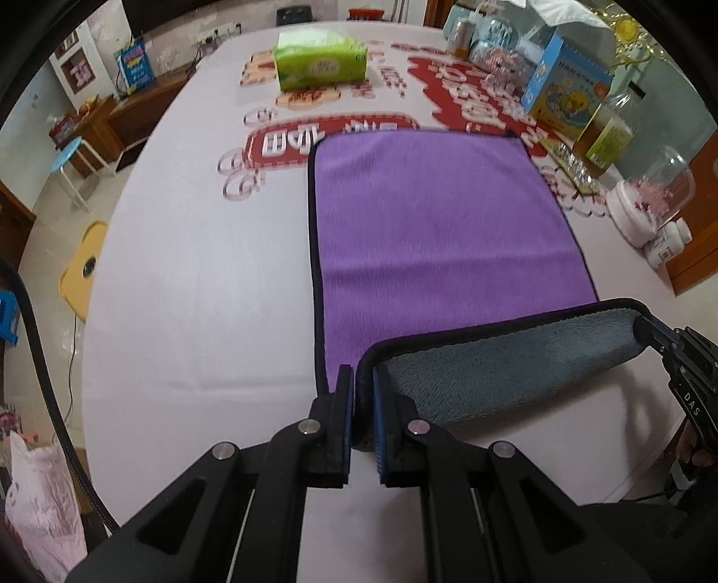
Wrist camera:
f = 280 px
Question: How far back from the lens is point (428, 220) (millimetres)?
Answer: 235 millimetres, roughly.

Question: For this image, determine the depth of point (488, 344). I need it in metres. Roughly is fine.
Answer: 0.13 metres or so.

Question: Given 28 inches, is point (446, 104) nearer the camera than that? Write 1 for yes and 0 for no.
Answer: 1

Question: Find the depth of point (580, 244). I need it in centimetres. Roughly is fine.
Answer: Looks like 25 centimetres.

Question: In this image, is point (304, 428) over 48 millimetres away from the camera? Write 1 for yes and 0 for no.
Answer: 1

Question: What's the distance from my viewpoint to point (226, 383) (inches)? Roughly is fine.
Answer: It's 7 inches away.

